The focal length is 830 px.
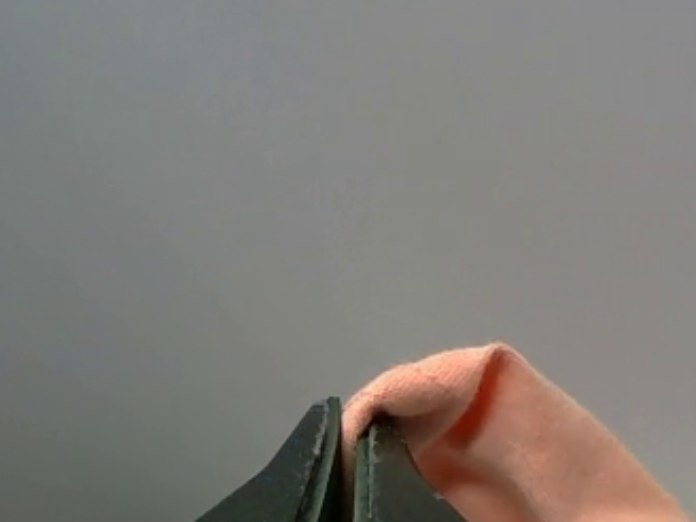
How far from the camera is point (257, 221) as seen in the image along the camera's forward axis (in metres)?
0.61

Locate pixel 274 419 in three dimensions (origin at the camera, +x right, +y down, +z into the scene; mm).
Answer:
(-60, 131, 686)

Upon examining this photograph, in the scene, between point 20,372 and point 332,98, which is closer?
point 332,98

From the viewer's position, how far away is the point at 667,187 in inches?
23.16

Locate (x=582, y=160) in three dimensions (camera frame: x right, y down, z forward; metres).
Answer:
(0.165, -0.070, 0.583)

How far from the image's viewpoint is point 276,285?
63.3 centimetres

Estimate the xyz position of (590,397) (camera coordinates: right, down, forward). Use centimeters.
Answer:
(19.9, 11.2, 66.5)

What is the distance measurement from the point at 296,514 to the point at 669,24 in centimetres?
53.3

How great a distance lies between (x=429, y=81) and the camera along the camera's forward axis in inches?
22.20

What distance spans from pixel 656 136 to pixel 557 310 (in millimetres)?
148

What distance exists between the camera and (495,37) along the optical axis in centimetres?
55.0

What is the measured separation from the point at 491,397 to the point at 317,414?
2.8 centimetres

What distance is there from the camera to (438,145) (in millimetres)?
582

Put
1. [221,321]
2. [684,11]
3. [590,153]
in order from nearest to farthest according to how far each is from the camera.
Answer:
[684,11] < [590,153] < [221,321]

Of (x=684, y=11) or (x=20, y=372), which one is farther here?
(x=20, y=372)

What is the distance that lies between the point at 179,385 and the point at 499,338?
260 mm

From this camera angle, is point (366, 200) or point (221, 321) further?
point (221, 321)

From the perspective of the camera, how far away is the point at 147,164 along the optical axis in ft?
1.96

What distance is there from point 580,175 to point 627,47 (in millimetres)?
90

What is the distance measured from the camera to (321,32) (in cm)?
55.4

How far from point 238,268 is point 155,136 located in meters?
0.11

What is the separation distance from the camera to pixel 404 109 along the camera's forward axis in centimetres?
57.2

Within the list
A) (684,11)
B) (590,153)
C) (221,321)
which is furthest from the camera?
(221,321)
